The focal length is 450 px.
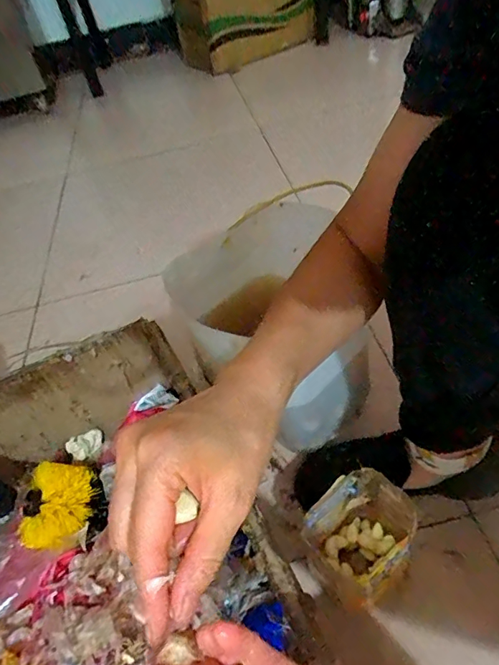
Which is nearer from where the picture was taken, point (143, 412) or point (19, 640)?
point (19, 640)

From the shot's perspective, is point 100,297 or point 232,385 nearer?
point 232,385

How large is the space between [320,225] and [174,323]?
1.070 feet

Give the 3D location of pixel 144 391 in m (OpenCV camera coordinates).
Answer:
(-0.133, 0.075, 0.577)

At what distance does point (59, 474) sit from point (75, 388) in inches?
4.00

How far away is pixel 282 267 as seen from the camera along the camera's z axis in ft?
2.10

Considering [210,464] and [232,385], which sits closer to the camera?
[210,464]

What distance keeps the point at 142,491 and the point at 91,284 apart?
0.89 meters

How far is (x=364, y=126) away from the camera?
1.603 feet

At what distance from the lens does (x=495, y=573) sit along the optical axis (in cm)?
48.3

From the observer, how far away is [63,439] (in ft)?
1.90

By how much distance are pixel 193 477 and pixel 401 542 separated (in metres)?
0.38

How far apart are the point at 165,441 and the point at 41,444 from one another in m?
0.43

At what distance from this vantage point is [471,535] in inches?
19.88

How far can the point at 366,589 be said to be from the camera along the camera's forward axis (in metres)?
0.48

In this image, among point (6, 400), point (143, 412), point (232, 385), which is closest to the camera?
point (232, 385)

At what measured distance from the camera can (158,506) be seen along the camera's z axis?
205 millimetres

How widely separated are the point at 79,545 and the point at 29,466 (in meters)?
0.16

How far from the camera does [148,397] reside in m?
0.56

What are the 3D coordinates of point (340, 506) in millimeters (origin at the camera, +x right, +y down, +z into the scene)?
(98, 186, 485)

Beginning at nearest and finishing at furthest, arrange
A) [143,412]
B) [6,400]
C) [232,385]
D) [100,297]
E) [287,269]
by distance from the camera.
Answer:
[232,385] < [6,400] < [143,412] < [287,269] < [100,297]

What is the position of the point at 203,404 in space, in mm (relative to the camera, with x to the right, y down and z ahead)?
(-24, 39, 243)

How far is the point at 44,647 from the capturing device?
0.40 metres
